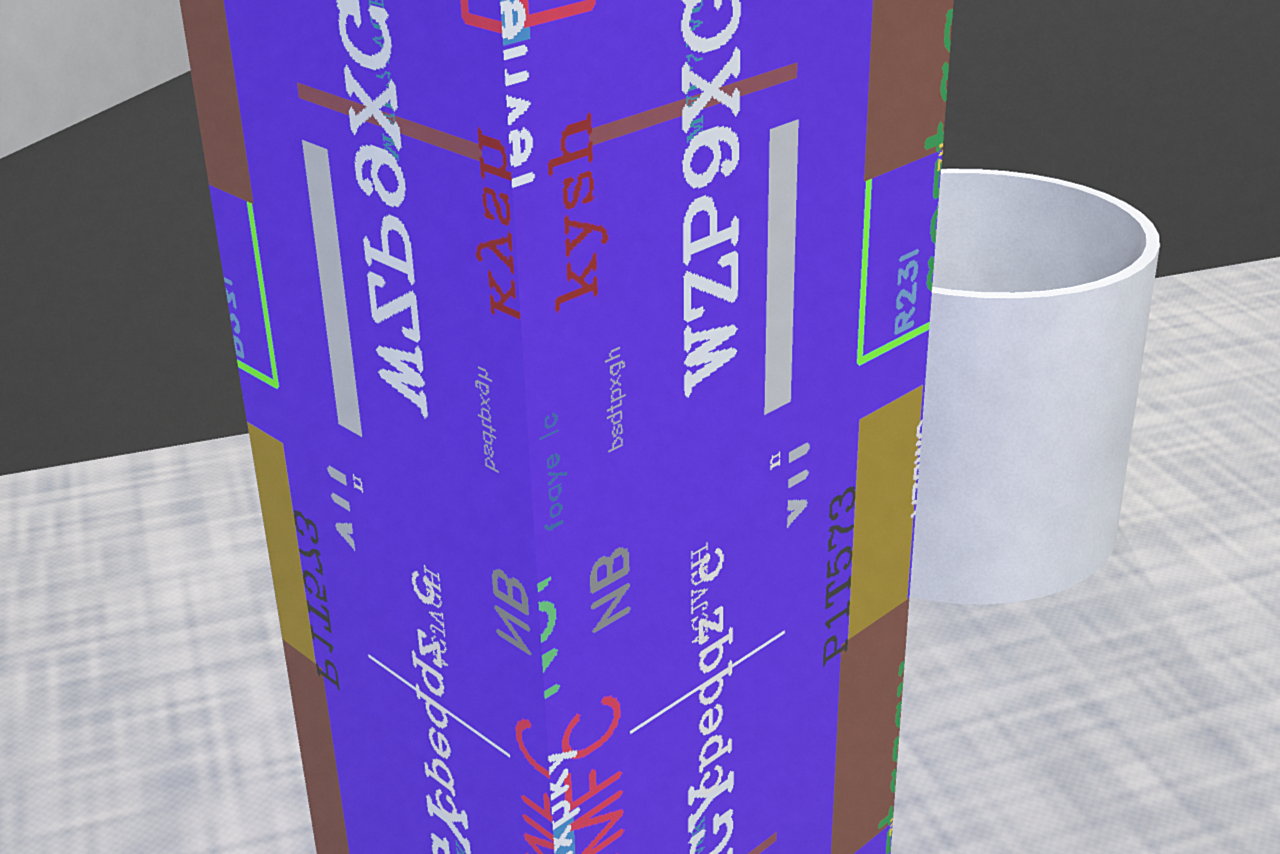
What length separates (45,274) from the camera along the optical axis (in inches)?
98.84

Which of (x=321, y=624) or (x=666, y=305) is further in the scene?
(x=321, y=624)

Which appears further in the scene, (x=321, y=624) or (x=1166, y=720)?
(x=1166, y=720)

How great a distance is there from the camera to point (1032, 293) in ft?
1.179

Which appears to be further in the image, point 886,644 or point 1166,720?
point 1166,720

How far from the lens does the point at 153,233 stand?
2.657m

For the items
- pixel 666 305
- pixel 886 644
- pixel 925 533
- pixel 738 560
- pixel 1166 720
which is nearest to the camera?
pixel 666 305

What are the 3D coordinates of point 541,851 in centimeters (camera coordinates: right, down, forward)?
(-1.3, 5.7, 21.2)

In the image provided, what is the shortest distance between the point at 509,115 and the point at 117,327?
229.9cm

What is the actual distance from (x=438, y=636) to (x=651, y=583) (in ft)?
0.099

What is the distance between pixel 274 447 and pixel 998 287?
26.9cm

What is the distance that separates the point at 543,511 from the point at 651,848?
0.216 feet

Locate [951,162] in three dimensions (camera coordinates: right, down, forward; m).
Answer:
(0.570, -0.484, 2.882)

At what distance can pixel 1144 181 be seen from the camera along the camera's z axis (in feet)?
9.100

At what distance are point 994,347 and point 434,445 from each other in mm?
202

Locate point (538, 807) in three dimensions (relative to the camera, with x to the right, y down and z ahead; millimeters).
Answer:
(-13, 50, 208)

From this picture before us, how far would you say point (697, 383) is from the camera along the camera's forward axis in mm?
197

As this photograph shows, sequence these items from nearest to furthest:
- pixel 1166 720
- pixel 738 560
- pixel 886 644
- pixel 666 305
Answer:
pixel 666 305 < pixel 738 560 < pixel 886 644 < pixel 1166 720

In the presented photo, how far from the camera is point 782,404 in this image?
0.695 feet

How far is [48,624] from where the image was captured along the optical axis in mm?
399

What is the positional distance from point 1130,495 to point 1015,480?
0.078 metres

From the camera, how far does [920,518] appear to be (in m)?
0.390

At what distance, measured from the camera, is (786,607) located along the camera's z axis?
23.0 centimetres
